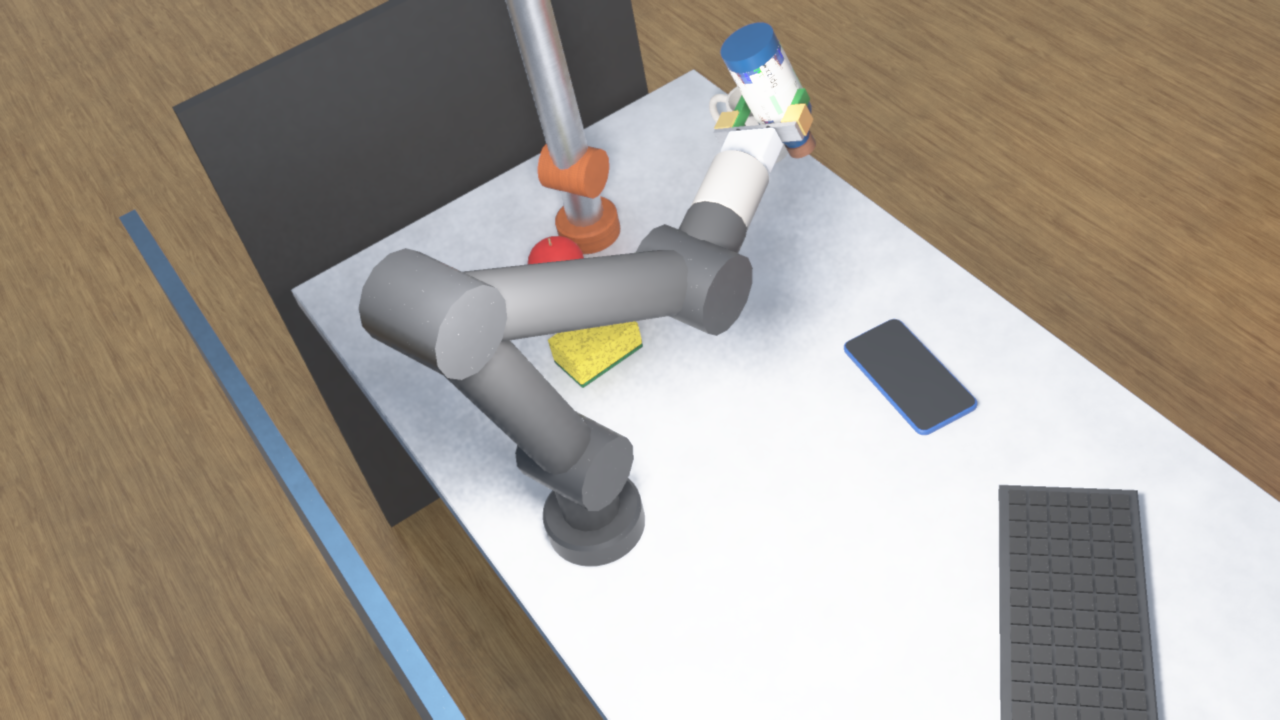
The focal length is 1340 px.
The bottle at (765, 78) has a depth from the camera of 1.29 m.
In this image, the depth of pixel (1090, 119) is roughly 2.74 m.
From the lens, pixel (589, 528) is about 1.33 m away.
